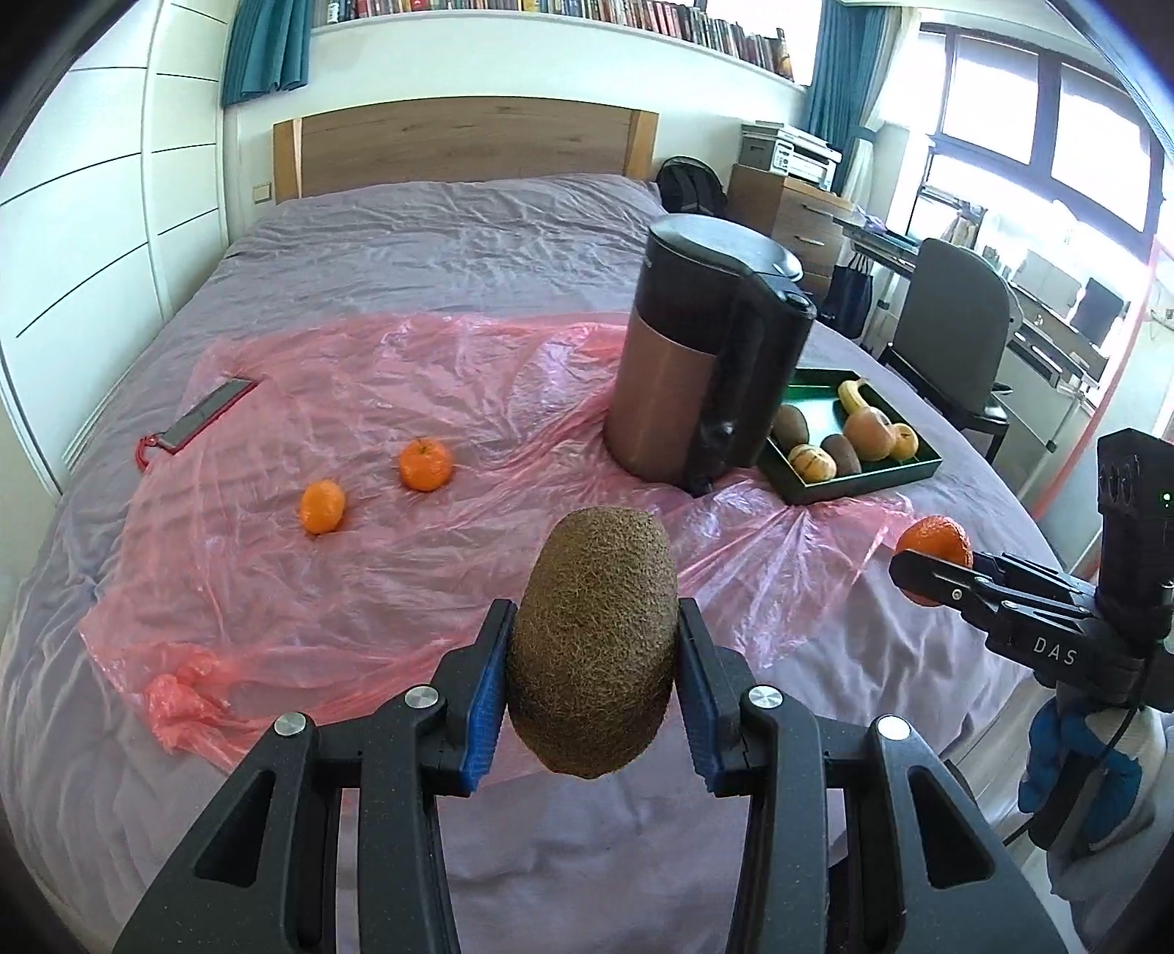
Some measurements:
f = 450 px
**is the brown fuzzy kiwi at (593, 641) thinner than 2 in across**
yes

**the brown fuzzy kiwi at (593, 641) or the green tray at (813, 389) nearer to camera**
Looks like the brown fuzzy kiwi.

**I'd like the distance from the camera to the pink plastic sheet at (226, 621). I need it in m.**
I'd estimate 0.255 m.

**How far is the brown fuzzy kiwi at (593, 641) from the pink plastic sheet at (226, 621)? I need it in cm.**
About 33.0 cm, straight-line.

